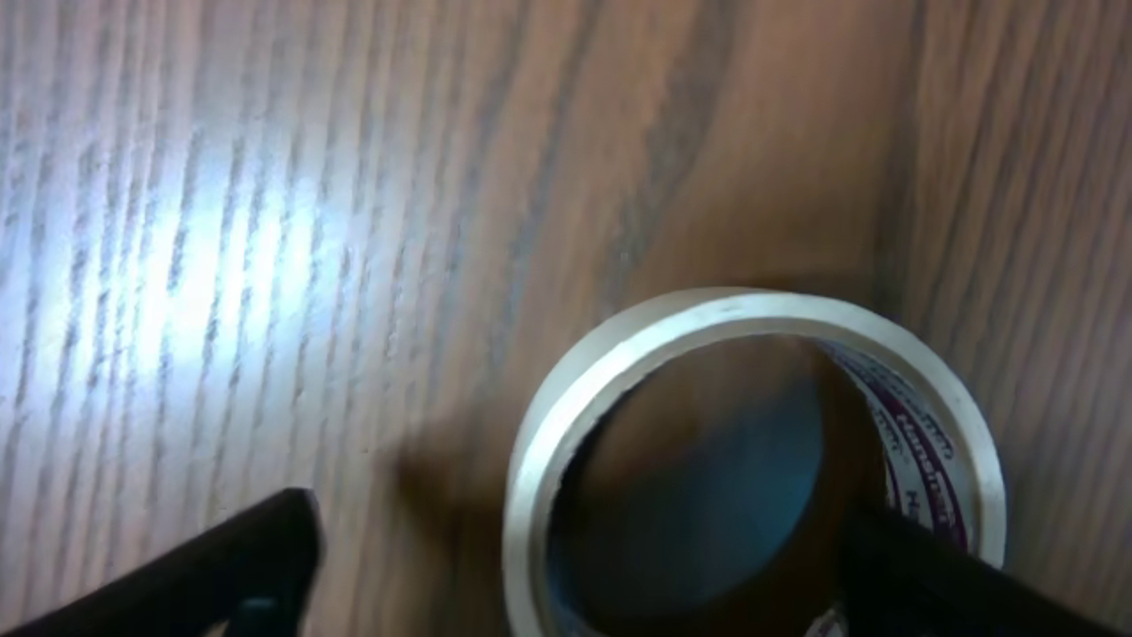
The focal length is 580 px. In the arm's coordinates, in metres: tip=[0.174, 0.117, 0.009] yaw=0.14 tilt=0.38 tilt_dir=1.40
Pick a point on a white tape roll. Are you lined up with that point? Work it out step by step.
White tape roll: pixel (941, 459)
Spot straight below the gripper: (562, 517)
Offset right in the picture ≈ 0.072 m
Offset up in the picture ≈ 0.007 m
Picture right, in the arm's axes = (cos(yaw), sin(yaw)) = (cos(0.14), sin(0.14)) = (0.990, 0.140)
Picture up, in the arm's axes = (-sin(yaw), cos(yaw)) = (-0.140, 0.990)
Move = offset right × picture right + offset up × picture up = 0.072 × (0.990, 0.140) + 0.007 × (-0.140, 0.990) = (0.070, 0.017) m
New position = tip + move = (0.174, 0.117) + (0.070, 0.017) = (0.244, 0.134) m
Length of the move = √(0.070² + 0.017²) = 0.072 m
Lined up (within 0.02 m)? 0.072 ≥ 0.02, so no
